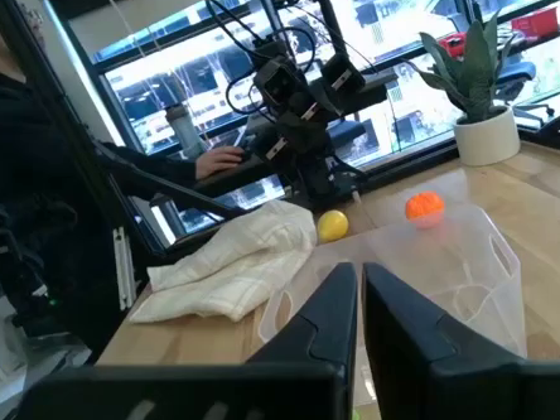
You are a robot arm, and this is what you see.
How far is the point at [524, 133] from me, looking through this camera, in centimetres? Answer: 67.2 centimetres
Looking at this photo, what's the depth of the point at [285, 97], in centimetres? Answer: 60.3 centimetres
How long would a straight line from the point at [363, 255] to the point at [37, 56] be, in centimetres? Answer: 56.1 centimetres
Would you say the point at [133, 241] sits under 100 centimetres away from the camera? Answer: yes
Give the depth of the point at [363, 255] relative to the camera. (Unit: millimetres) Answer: 531 millimetres
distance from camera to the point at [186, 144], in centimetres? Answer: 153.5 centimetres
